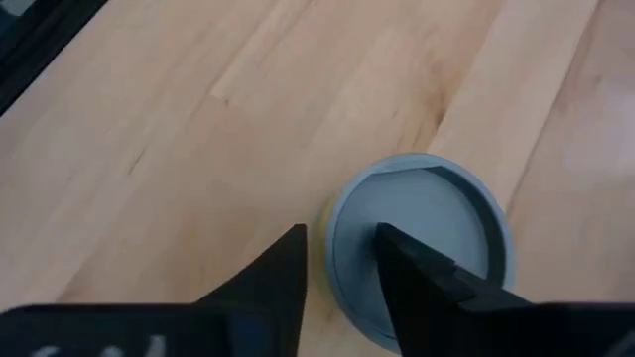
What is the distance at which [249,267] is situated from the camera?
0.072m

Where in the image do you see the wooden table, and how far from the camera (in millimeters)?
[198, 109], 124 millimeters

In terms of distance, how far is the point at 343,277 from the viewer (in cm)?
10.3

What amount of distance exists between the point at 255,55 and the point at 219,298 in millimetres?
103

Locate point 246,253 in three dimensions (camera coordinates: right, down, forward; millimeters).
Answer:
(-25, 27, 118)

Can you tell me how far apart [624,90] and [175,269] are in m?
0.226

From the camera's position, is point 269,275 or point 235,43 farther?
point 235,43

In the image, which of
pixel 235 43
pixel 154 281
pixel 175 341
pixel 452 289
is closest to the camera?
pixel 175 341

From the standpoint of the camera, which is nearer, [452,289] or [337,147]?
[452,289]

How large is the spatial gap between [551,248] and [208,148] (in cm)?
15.1

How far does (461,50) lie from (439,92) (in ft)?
0.086

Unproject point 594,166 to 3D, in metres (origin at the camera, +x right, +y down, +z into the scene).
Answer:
(0.133, -0.007, 0.151)

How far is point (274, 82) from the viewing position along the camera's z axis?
0.131 m

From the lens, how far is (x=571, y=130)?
152 millimetres

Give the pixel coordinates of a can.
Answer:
(422, 233)

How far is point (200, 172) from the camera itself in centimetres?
12.0

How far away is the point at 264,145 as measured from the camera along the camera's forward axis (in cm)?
12.6

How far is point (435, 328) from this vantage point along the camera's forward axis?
0.226 ft

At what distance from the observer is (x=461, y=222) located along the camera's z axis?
0.369 ft
